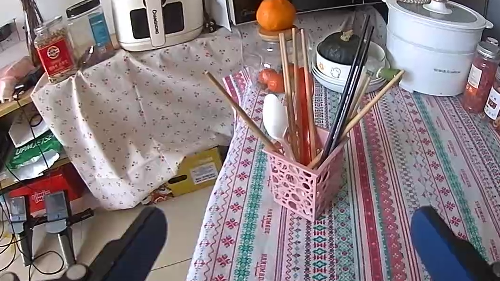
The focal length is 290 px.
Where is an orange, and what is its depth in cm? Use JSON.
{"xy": [275, 12], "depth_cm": 53.3}
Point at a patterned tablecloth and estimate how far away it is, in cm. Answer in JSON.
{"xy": [348, 279], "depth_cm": 29.5}
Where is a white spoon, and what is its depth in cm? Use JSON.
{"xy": [275, 122], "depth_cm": 33.4}
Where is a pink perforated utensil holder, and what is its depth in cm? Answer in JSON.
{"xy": [306, 180], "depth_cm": 32.7}
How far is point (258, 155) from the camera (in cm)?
46.5
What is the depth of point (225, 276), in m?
0.30
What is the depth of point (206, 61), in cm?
69.1
